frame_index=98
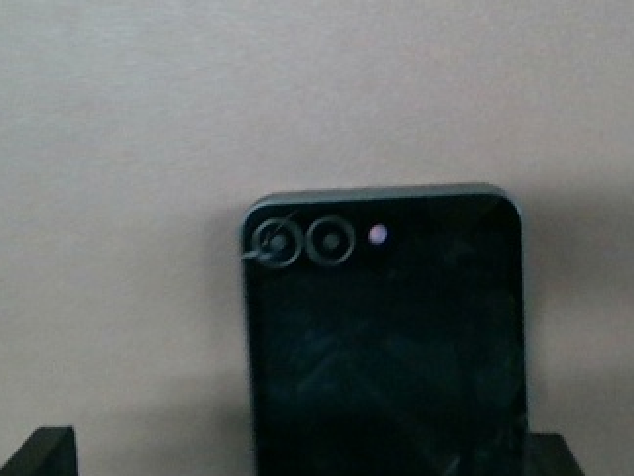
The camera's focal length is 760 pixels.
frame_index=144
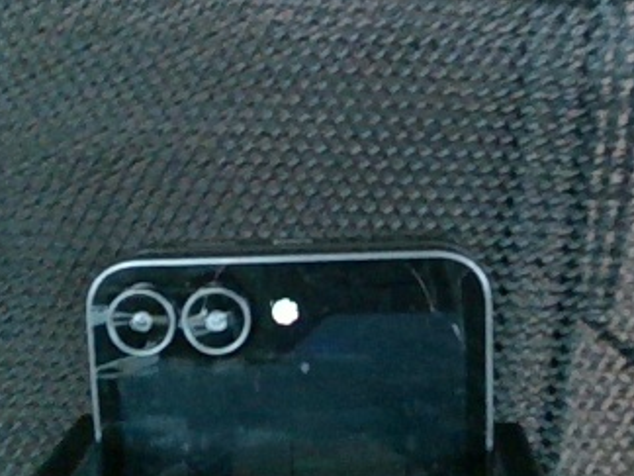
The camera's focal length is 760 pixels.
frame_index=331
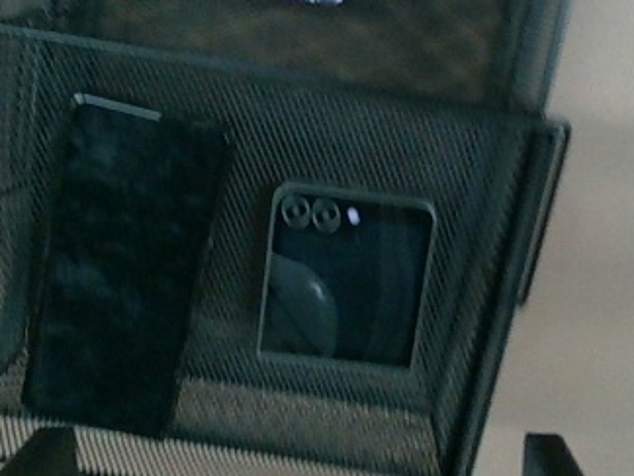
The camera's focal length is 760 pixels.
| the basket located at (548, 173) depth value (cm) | 32.5 |
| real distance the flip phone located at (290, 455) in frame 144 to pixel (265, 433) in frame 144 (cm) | 0.6 |
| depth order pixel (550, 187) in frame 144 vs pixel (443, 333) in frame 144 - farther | pixel (550, 187) in frame 144 |
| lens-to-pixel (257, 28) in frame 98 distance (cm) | 19.7 |
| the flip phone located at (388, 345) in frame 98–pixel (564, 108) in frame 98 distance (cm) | 7.7 |
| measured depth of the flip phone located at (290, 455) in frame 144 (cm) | 14.2 |
